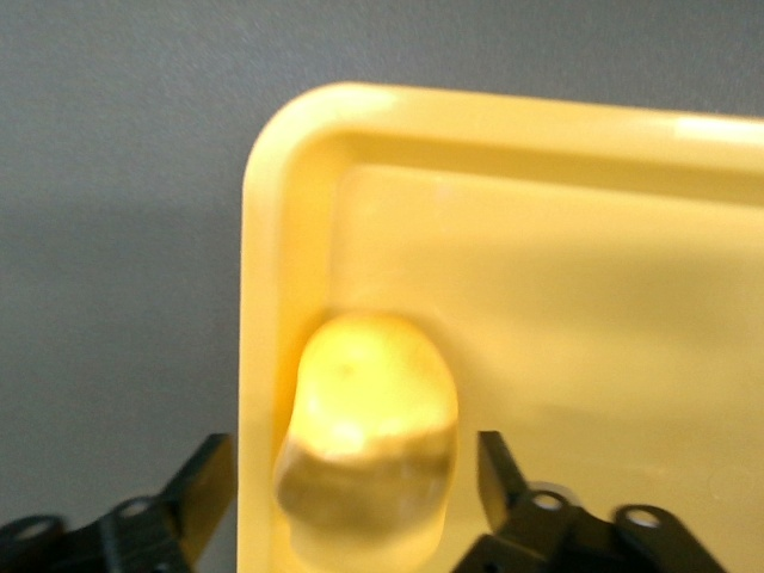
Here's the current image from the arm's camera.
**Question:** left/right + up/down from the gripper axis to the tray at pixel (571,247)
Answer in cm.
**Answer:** right: 7.9 centimetres; up: 7.8 centimetres

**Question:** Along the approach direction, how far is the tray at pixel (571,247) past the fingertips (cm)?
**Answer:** 1.5 centimetres

